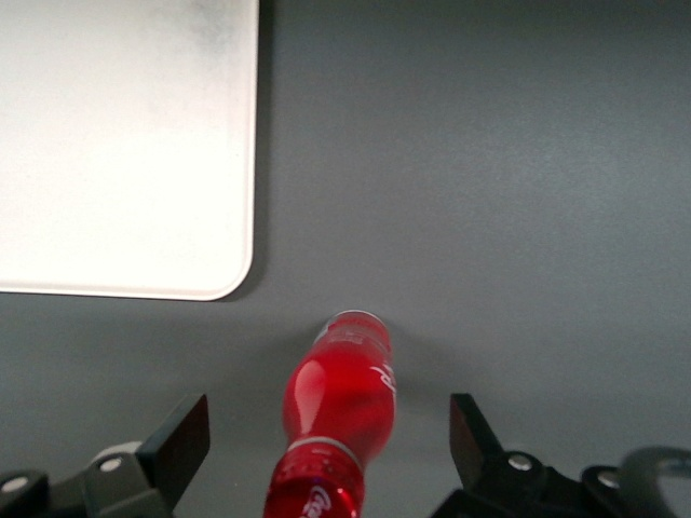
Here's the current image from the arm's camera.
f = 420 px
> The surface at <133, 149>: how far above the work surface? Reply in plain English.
The surface at <133, 149> is 0.00 m above the work surface.
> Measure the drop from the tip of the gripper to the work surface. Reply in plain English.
To bring its tips level with the work surface, the hand must descend 0.14 m.
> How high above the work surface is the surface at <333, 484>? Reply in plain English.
Relative to the work surface, the height of the surface at <333, 484> is 0.18 m.
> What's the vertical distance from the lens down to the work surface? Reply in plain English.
The lens's height over the work surface is 0.29 m.
